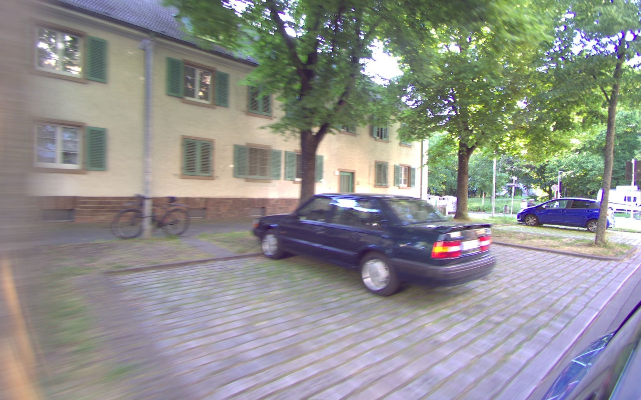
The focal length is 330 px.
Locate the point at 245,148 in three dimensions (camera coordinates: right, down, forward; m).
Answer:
(-3.04, -1.99, 14.24)

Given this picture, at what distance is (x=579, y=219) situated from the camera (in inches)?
604

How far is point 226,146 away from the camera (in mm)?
13782

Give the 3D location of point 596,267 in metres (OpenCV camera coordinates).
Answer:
(5.92, 1.46, 7.00)

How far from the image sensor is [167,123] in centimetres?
1221

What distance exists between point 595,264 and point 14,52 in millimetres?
9794

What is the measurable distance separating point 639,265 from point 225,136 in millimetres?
13315

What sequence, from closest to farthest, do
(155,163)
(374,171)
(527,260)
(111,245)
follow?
1. (111,245)
2. (527,260)
3. (155,163)
4. (374,171)

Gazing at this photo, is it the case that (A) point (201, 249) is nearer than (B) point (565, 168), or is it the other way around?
(A) point (201, 249)

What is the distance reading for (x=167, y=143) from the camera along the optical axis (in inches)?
481

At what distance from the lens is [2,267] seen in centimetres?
489

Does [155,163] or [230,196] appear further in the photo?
[230,196]

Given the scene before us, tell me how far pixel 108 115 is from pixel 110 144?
0.91 meters

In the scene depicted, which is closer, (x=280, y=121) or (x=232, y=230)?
(x=280, y=121)

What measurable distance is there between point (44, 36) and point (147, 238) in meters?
7.23

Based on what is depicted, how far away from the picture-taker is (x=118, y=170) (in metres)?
11.2

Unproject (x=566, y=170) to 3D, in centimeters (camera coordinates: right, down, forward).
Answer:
(3308, -332, 4375)

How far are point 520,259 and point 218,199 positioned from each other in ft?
34.7

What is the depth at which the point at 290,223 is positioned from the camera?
6270 mm

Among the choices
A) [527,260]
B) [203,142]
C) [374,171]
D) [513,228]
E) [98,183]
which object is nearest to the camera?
[527,260]

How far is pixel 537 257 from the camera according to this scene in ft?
26.0

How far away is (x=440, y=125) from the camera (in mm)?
16676

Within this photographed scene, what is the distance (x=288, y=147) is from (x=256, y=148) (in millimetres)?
1642
